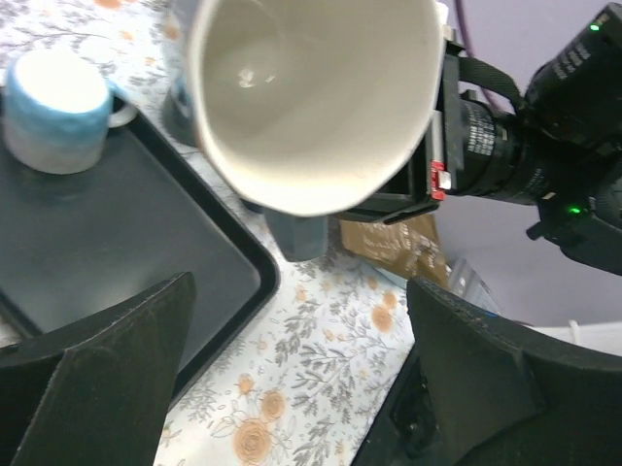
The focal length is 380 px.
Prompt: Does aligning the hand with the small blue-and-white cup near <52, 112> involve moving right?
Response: nope

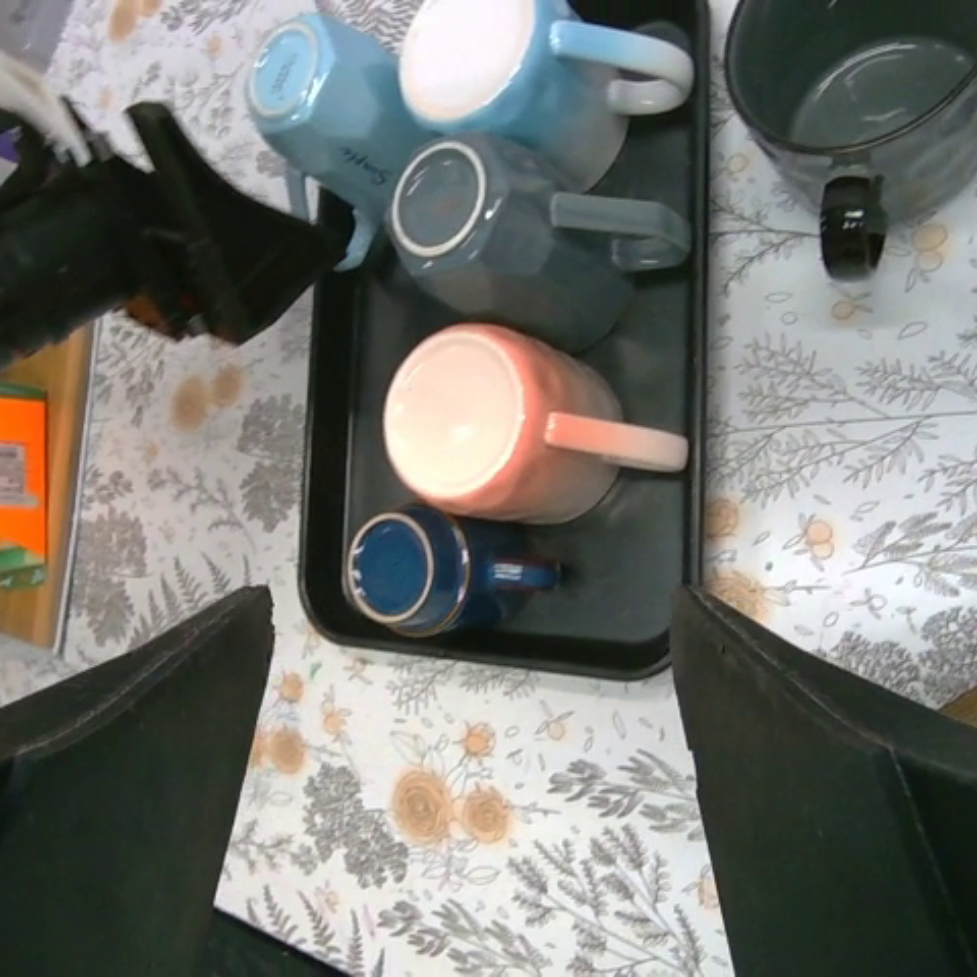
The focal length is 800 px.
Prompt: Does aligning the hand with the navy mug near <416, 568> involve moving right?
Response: nope

